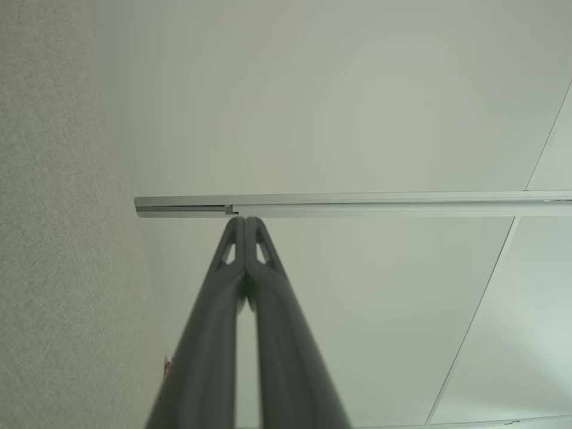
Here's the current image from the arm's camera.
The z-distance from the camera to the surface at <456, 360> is 44.7 inches.
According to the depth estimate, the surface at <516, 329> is 42.6 inches from the camera.
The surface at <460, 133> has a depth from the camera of 29.1 inches.
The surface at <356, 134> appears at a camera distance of 27.9 inches.
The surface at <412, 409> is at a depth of 50.2 inches.
